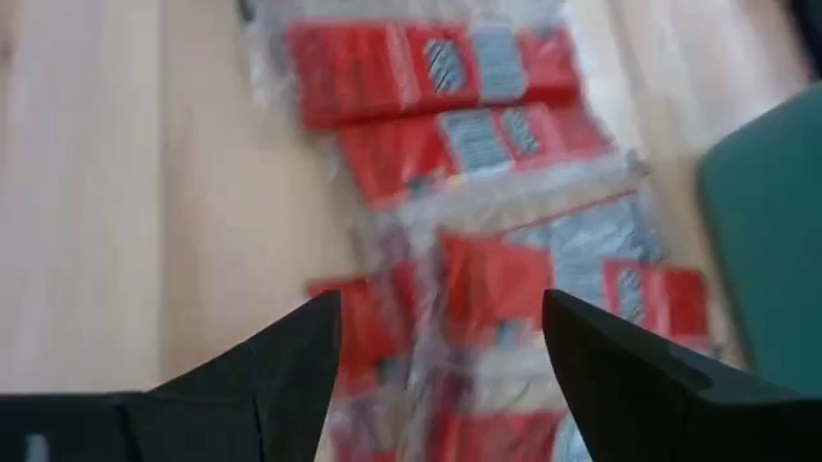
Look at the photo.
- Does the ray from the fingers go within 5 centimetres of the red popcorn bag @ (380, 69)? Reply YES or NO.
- NO.
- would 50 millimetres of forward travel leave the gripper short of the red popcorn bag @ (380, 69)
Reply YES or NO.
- YES.
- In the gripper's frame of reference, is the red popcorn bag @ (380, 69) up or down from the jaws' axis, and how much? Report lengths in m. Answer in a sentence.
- The TCP, moving up or down in the gripper frame to center on the red popcorn bag @ (380, 69), needs to go 0.059 metres up.
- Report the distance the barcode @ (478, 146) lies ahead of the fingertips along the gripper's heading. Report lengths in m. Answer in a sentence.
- Along the tool axis, the barcode @ (478, 146) sits beyond the tool tip by 0.104 metres.
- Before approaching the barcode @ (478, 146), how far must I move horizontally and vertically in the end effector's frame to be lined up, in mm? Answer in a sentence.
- Aligning the claw with the barcode @ (478, 146) in the gripper's frame takes 23 millimetres right and 25 millimetres up.
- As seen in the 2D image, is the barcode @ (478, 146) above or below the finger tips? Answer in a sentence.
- In the 2D image, the barcode @ (478, 146) is above the finger tips.
